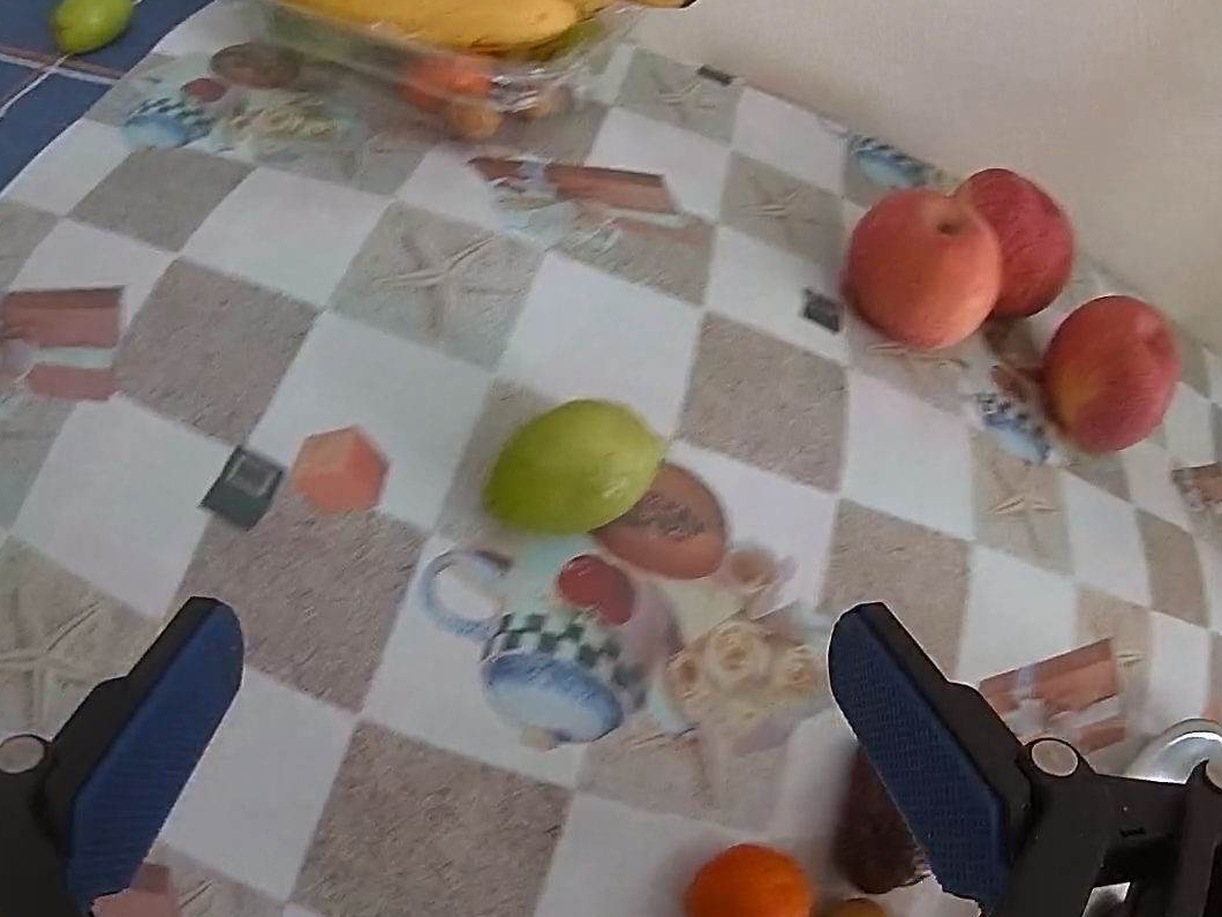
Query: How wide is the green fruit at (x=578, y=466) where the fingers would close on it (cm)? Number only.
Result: 4.8
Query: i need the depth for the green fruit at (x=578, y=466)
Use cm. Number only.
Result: 20.3
